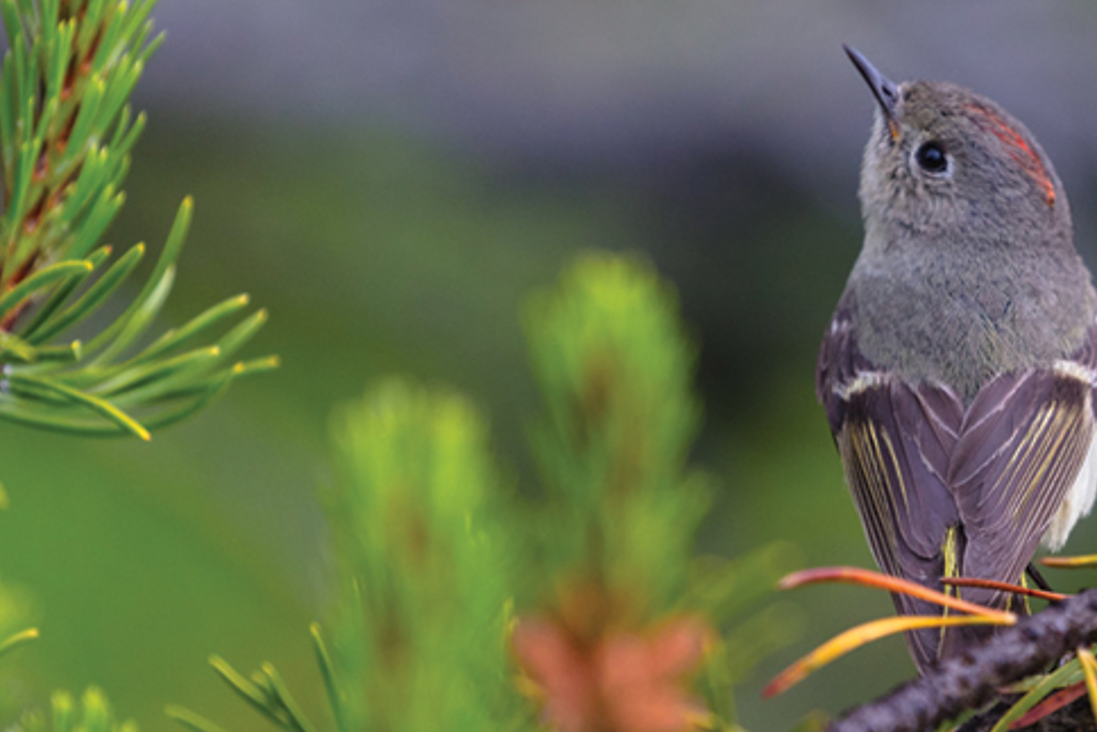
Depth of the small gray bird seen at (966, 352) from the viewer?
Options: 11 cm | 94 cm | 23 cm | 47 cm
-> 23 cm
